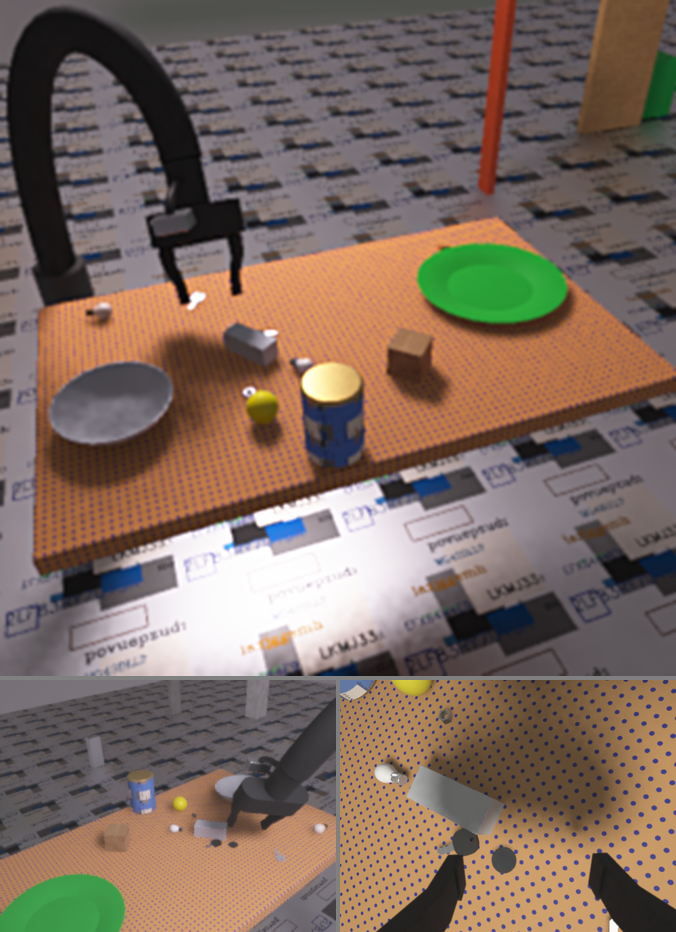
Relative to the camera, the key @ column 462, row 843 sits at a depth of 191 millimeters.
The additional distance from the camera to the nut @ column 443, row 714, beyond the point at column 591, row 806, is 49 millimeters.
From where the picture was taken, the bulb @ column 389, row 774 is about 209 millimeters away.
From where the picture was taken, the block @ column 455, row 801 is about 167 millimeters away.
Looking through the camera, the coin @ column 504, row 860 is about 180 millimeters away.
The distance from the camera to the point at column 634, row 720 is 168 millimeters.
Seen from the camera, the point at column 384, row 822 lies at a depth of 224 millimeters.
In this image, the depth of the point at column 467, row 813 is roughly 162 millimeters.
